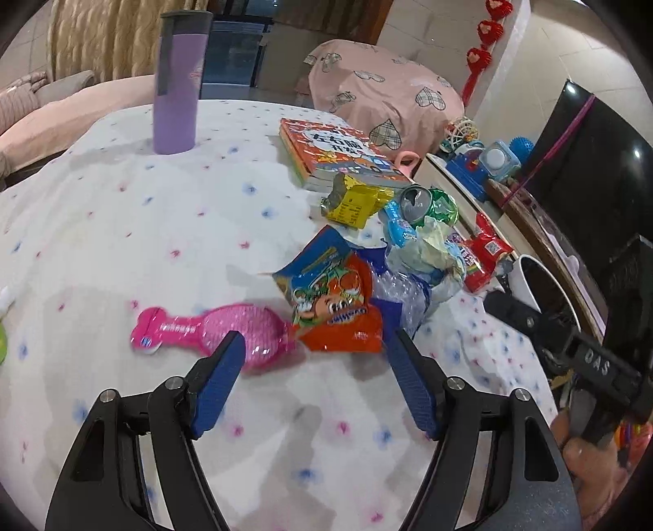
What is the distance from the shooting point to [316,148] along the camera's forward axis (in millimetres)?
301

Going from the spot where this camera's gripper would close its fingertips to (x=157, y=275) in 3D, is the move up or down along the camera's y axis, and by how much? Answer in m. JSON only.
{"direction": "up", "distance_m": 0.029}

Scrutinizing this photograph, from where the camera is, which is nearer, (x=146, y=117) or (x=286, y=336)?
(x=286, y=336)

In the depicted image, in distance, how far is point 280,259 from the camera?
203mm

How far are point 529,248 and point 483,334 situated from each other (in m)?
0.905

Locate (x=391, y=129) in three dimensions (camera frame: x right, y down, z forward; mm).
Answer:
(437, -775, 1221)

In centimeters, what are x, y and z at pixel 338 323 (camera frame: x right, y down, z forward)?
(1.5, 3.4, 15.0)

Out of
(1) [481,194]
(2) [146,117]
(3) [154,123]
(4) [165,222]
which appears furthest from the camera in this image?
(1) [481,194]

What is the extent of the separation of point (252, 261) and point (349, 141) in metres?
0.279

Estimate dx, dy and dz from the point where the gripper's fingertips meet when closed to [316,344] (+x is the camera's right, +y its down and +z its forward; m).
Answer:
(0.002, 0.015, 0.026)

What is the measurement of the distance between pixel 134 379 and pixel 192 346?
0.150ft

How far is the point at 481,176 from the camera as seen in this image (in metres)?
0.974

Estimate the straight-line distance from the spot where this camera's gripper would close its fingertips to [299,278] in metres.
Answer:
0.031

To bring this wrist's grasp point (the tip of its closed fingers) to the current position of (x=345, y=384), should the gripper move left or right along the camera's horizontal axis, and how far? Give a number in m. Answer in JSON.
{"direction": "right", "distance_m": 0.021}

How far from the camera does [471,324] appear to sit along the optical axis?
21.5cm

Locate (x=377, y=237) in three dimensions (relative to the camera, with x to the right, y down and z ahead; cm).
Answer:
(6.7, -3.1, 25.9)

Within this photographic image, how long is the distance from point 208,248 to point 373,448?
187mm

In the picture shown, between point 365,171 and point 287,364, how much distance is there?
252 millimetres

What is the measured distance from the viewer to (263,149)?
0.322m

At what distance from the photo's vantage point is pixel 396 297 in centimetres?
14.9

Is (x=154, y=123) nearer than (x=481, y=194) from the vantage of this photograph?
Yes

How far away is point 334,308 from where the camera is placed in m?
0.129

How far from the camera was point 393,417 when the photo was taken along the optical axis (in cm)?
14.0

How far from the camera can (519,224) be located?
30.24 inches

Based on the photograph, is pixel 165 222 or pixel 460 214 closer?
pixel 165 222

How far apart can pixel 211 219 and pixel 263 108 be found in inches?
15.08

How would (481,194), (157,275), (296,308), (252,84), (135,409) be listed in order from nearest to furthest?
(135,409)
(296,308)
(157,275)
(481,194)
(252,84)
